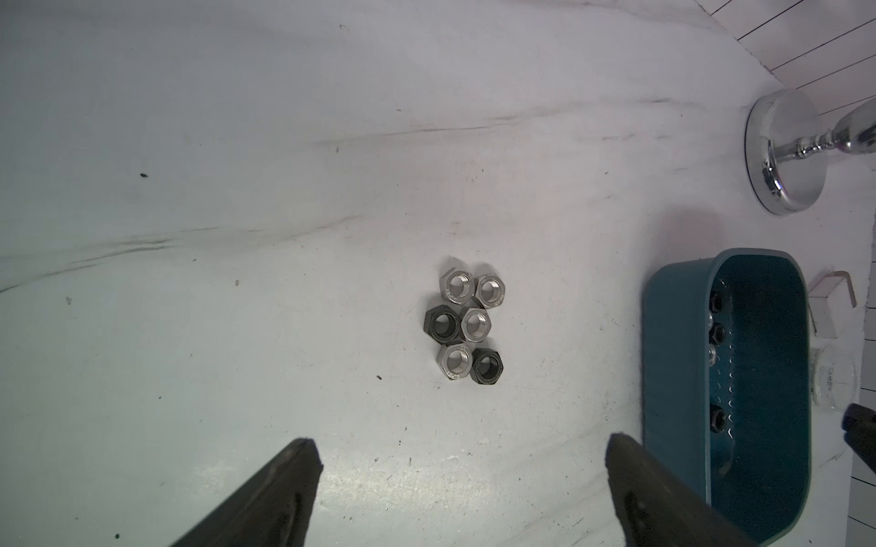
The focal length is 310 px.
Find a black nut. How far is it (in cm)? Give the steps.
Location: (442, 323)
Edge pixels: (423, 325), (460, 324)
Size in pixels = √((460 − 423)² + (325 − 324)²) = 37 px
Real size ≈ 2.6 cm
Depth = focal length × real size ÷ size in pixels = 310 × 2.6 ÷ 37 = 21.8 cm
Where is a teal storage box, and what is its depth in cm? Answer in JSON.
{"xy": [725, 413], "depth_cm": 33.6}
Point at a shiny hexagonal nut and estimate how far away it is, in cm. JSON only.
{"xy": [454, 356], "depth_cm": 22.8}
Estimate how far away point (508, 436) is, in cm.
24.6
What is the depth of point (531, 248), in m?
0.257
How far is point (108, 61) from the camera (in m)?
0.159
